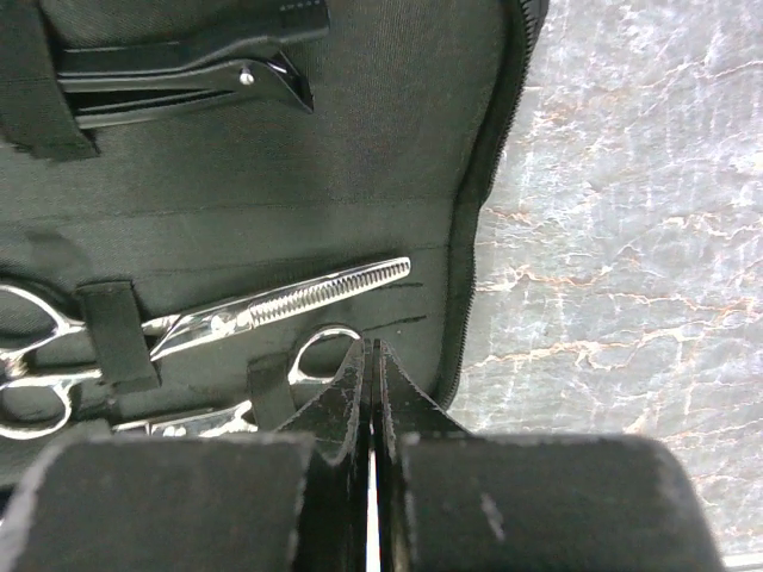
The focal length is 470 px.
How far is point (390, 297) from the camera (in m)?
0.188
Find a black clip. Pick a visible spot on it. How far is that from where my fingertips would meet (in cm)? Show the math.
Where the fingertips would meet: pixel (373, 352), depth ~ 14.9 cm
Black clip: pixel (231, 62), depth ~ 12.9 cm
Forward = object depth - fingertip depth = 12.9 - 14.9 = -2.0 cm
Right of the fingertips ~ -3.9 cm
Down from the fingertips ~ -8.4 cm
Distance = sqrt(forward**2 + right**2 + down**2) = sqrt((-2.0)**2 + (-3.9)**2 + (-8.4)**2) = 9.5 cm
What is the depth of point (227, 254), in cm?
16.4
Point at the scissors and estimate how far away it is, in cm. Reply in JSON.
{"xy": [186, 330], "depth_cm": 16.4}
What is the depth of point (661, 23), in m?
0.183
